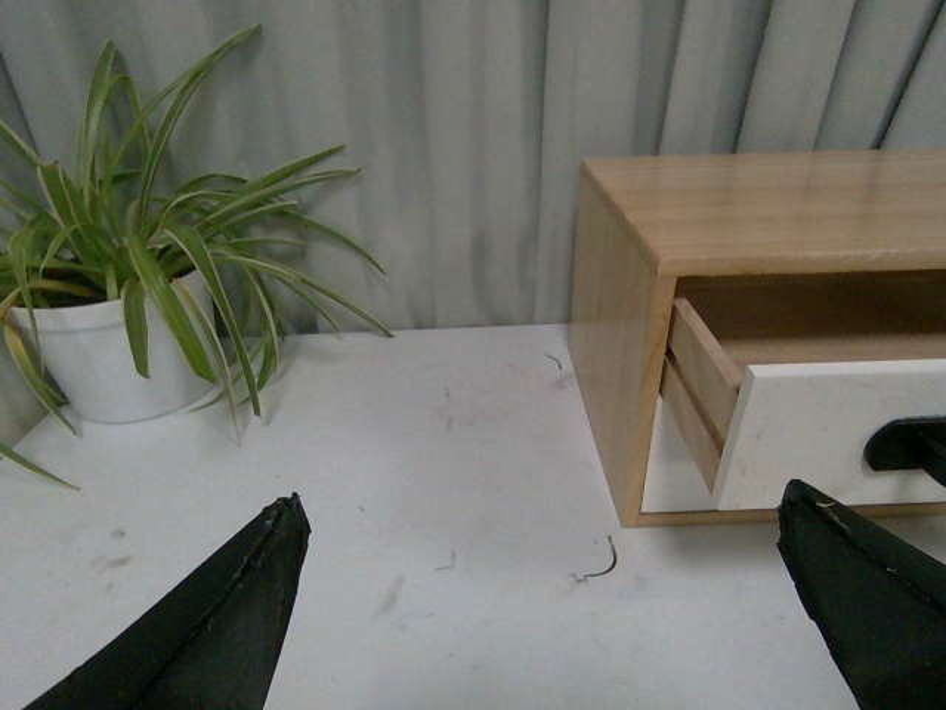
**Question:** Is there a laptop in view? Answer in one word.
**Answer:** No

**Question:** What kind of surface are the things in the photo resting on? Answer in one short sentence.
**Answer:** They are resting on a white, slightly marked flat surface.

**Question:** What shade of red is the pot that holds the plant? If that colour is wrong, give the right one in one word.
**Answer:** White

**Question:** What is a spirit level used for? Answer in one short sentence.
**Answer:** It is used to check whether a surface is perfectly horizontal or vertical.

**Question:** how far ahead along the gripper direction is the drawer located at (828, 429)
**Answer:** 5 in

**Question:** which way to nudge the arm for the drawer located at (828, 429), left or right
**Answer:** Right

